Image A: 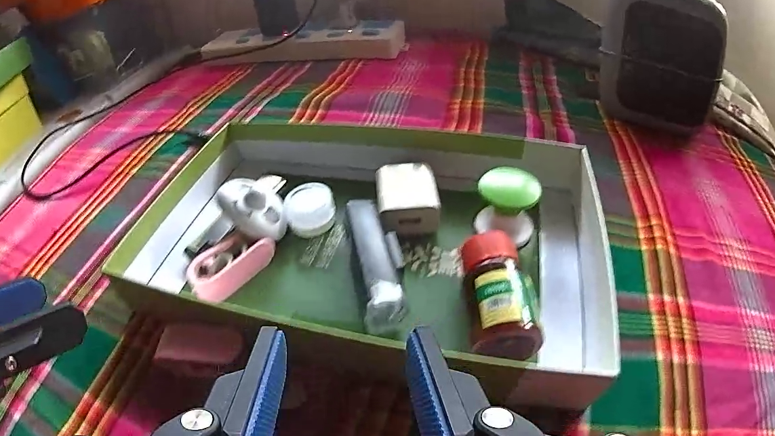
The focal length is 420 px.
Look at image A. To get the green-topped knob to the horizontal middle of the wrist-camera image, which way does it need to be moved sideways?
left
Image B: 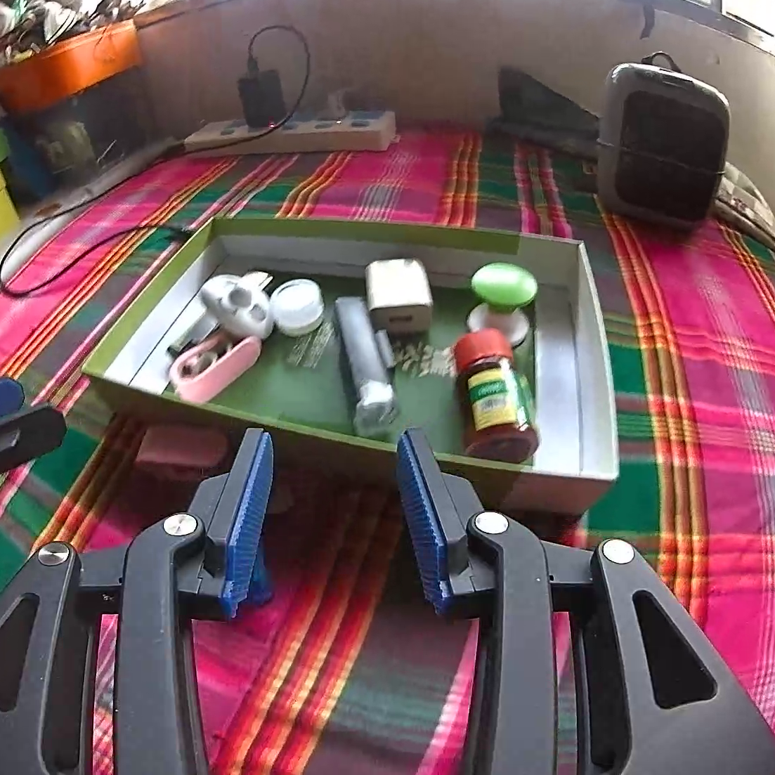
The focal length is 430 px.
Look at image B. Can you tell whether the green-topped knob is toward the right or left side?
right
